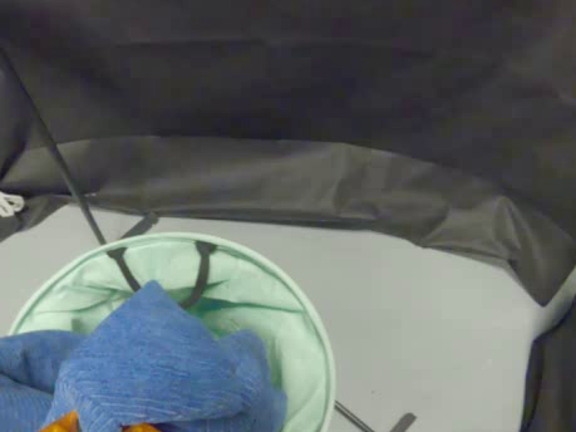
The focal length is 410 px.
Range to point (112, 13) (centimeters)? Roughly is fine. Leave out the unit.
54
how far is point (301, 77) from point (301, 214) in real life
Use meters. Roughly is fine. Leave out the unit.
0.38
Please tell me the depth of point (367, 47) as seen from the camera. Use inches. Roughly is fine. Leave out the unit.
25
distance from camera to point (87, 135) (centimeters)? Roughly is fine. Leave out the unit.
78
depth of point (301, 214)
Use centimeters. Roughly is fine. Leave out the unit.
96
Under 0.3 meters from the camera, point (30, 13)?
no
